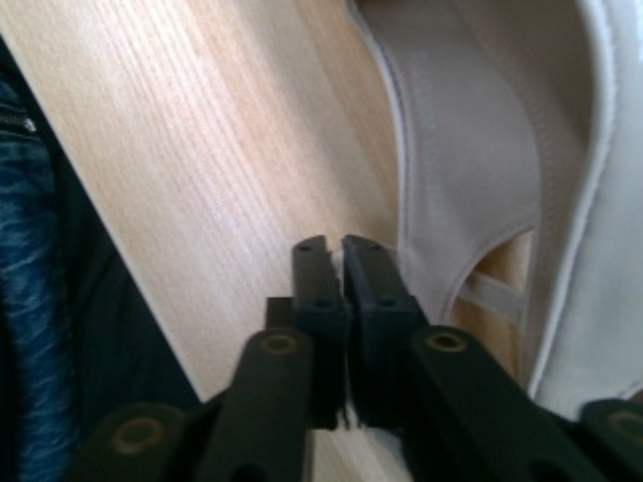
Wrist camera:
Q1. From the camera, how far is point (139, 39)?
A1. 12.6 centimetres

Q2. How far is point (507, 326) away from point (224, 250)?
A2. 8.2 centimetres

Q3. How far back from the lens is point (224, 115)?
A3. 12.8 centimetres

